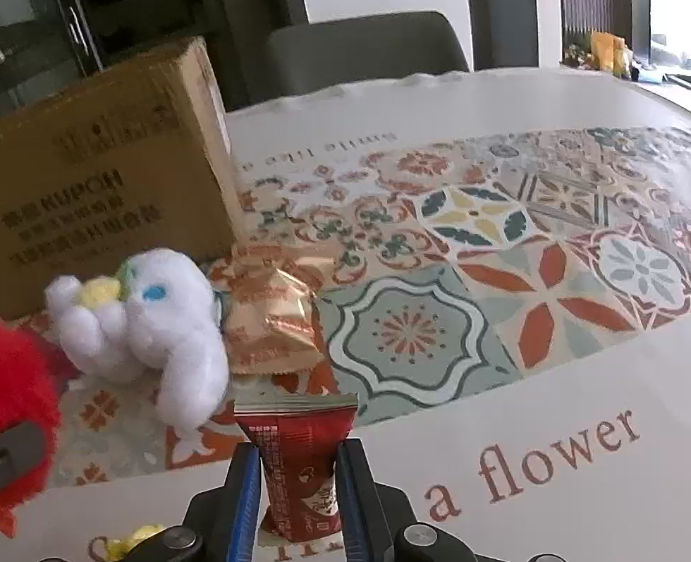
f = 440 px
**Question:** Say the depth of the upright red snack packet at (300, 462).
Options: 5.4 centimeters | 7.9 centimeters | 11.4 centimeters | 3.8 centimeters
**Answer:** 11.4 centimeters

**Question:** Measure how far the upright red snack packet at (300, 462) and the tablecloth at (641, 527) are from each other.
Options: 23.8 centimeters | 15.6 centimeters | 36.3 centimeters
**Answer:** 15.6 centimeters

**Question:** Calculate the distance from the surface at (606, 105) to the surface at (181, 502).
Options: 71.3 centimeters | 36.1 centimeters
**Answer:** 71.3 centimeters

**Question:** Quick one: the surface at (606, 105) nearer the lens than the surface at (198, 446)?
Options: No | Yes
**Answer:** No

**Question:** How far away does the tablecloth at (641, 527) sit from the point where this was shot?
Options: 7.2 centimeters | 47.3 centimeters | 13.5 centimeters | 25.3 centimeters
**Answer:** 13.5 centimeters

**Question:** As seen in the photo, which lies farther from the camera: the surface at (27, 413) or the surface at (22, 91)?
Options: the surface at (22, 91) | the surface at (27, 413)
**Answer:** the surface at (22, 91)

